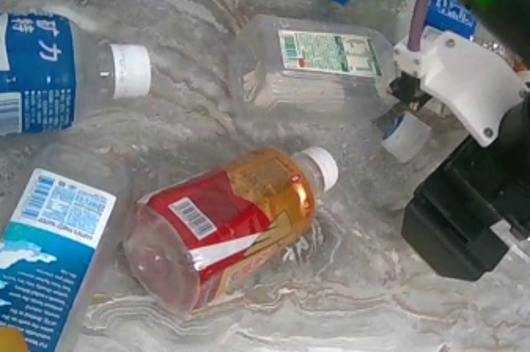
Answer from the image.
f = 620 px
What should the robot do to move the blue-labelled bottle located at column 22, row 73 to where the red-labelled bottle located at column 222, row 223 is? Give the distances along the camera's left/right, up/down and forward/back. right: 3.8 inches / down: 3.0 inches / forward: 0.4 inches
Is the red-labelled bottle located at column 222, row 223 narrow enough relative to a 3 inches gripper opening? yep
